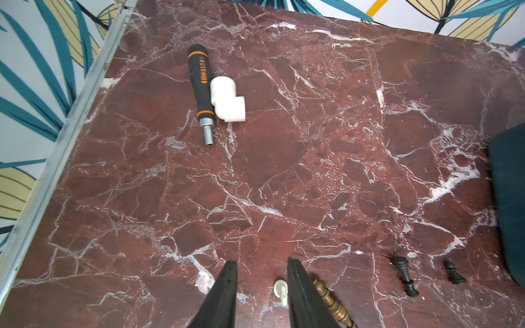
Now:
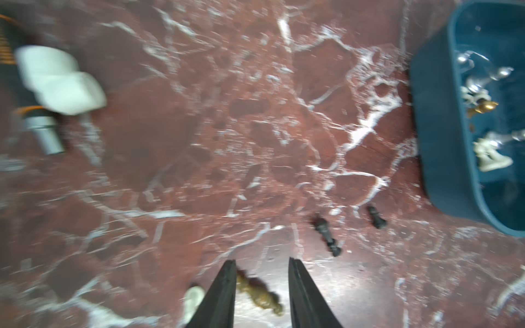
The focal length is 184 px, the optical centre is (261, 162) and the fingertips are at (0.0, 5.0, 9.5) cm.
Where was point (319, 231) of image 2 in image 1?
[396, 266]
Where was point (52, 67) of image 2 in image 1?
[228, 90]
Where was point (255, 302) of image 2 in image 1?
[333, 313]
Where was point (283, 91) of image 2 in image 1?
[374, 141]
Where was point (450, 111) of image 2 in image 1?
out of view
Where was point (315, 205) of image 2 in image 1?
[393, 243]
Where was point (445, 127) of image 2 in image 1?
out of view
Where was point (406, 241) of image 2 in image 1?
[484, 309]
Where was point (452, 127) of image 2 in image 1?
out of view
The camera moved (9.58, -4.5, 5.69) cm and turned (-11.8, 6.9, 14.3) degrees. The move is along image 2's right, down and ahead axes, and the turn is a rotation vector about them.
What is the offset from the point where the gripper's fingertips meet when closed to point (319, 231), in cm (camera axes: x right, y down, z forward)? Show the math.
In image 1: (396, 266)
Lens distortion: small
Without the rotation = (396, 266) rotated by (11.8, -6.9, -14.3) degrees = (371, 187)
Shift in x = 371 − 319 = 52 px
Pixels from centre = 371 − 261 = 110 px
Depth = (focal length × move right − pixels from centre × move ahead) / shift = (184 × 9.58 − 110 × 5.69) / 52 = (1762.72 − 625.9) / 52 = 1136.82 / 52 = 21.9 cm
Right of the camera ≈ 6.9 cm
Down from the camera ≈ 7.6 cm
From the fingertips = (right, down, depth) − fingertips = (6.9, 7.6, 21.9) − (0.0, 5.0, 9.5) = (6.9, 2.6, 12.4) cm
Between the fingers? no
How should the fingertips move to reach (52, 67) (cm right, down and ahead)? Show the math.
In image 1: (228, 90)
Lens distortion: small
Without the rotation = (228, 90) rotated by (11.8, -6.9, -14.3) degrees = (175, 54)
Shift in x = 175 − 52 = 123 px
Pixels from centre = 175 − 261 = -86 px
Depth = (focal length × move right − pixels from centre × move ahead) / shift = (184 × 9.58 − (-86) × 5.69) / 123 = (1762.72 − (-489.34)) / 123 = 2252.06 / 123 = 18.3 cm
Right of the camera ≈ -21.0 cm
Down from the camera ≈ -8.9 cm
From the fingertips = (right, down, depth) − fingertips = (-21.0, -8.9, 18.3) − (0.0, 5.0, 9.5) = (-21.0, -13.9, 8.8) cm
Between the fingers? no
